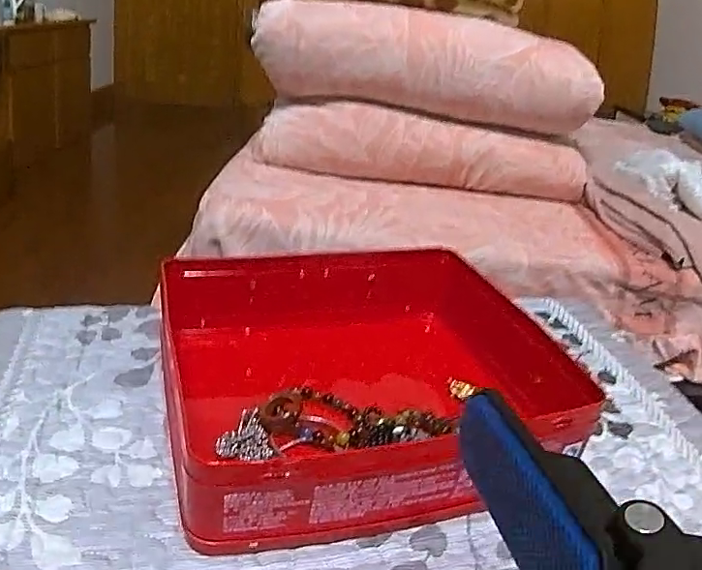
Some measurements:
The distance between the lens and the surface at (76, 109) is 99.8 inches.
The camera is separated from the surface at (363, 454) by 10.8 inches.
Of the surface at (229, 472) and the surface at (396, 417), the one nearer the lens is the surface at (229, 472).
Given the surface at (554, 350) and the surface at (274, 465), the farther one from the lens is the surface at (554, 350).
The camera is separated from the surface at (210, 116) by 137.1 inches.
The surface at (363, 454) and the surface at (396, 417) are 4.1 inches apart.
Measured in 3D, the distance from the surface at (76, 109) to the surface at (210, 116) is 42.0 inches.
